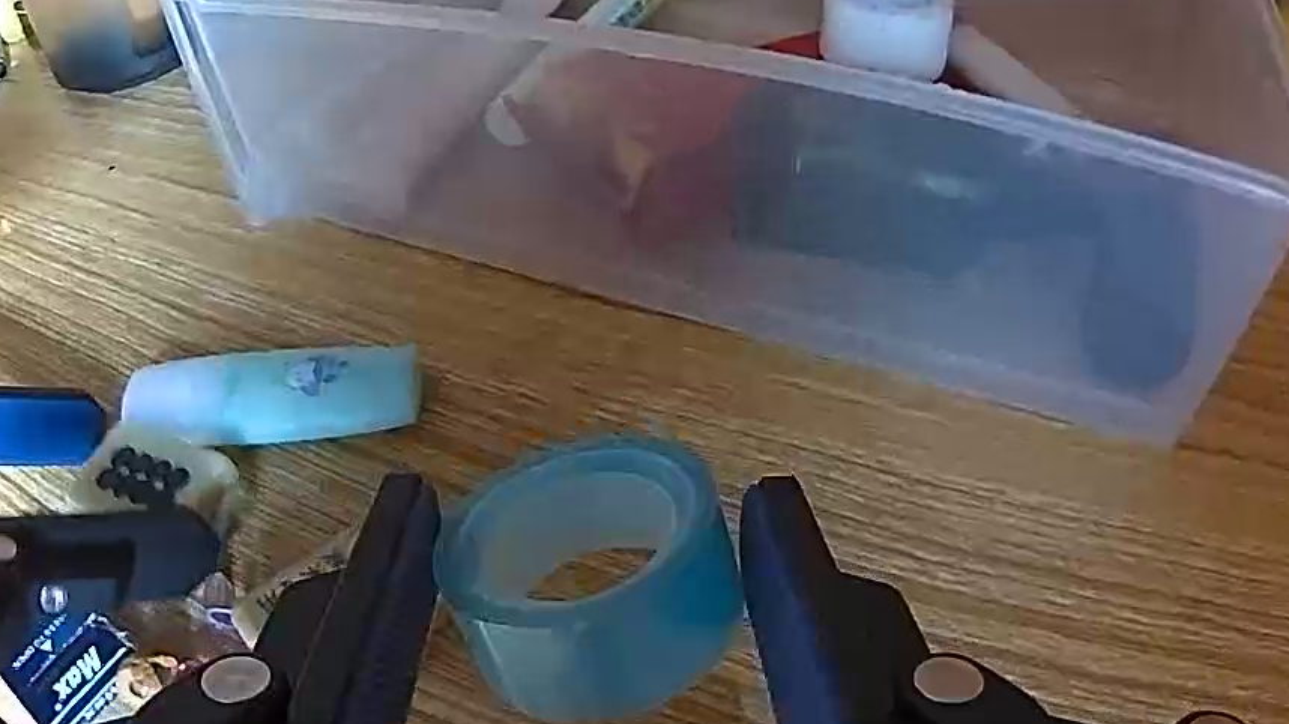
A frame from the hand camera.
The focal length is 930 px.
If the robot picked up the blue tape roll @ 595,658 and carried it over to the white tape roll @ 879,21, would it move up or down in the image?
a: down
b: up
b: up
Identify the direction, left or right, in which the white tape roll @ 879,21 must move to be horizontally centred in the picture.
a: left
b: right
a: left
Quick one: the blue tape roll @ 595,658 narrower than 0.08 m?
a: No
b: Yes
b: Yes
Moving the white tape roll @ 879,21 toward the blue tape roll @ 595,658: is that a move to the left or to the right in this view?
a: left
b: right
a: left
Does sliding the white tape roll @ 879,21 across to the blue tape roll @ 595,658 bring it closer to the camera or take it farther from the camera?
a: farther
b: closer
b: closer
